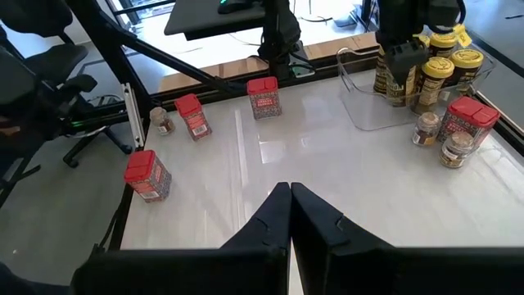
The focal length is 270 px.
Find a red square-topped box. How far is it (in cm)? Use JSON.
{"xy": [470, 117], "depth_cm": 43.1}
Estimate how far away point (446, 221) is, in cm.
40.8
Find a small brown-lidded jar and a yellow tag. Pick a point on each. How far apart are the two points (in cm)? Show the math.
Small brown-lidded jar: pixel (428, 122), depth ≈ 47.1 cm
Yellow tag: pixel (464, 40), depth ≈ 50.7 cm
Gap in the image plane ≈ 18.6 cm
Depth gap = 50.7 − 47.1 = 3.6 cm
Distance = √(gap in the image plane² + depth gap²) = √(18.6² + 3.6²) = 18.9 cm
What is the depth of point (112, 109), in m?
0.71
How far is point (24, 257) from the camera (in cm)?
142.0
